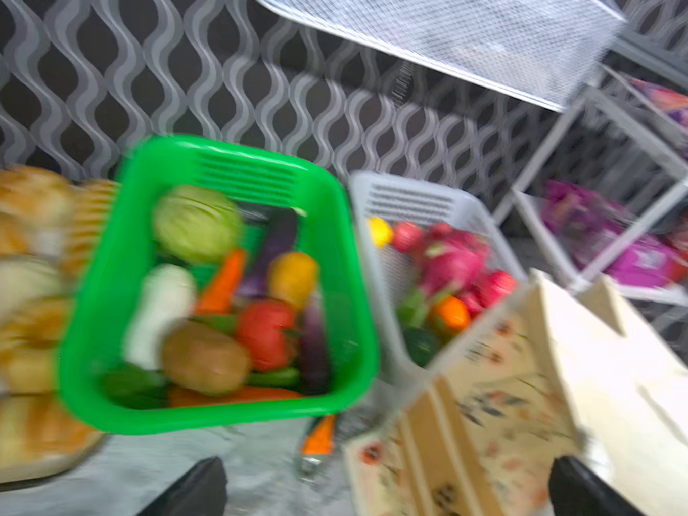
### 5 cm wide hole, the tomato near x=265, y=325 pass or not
No.

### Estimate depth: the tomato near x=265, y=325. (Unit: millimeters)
Approximately 358 mm.

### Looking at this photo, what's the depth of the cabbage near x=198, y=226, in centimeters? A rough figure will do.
Approximately 40 cm.

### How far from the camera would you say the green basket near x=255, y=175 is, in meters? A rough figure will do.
Approximately 0.51 m.

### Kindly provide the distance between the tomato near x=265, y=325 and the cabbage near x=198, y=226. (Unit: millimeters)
Approximately 146 mm.

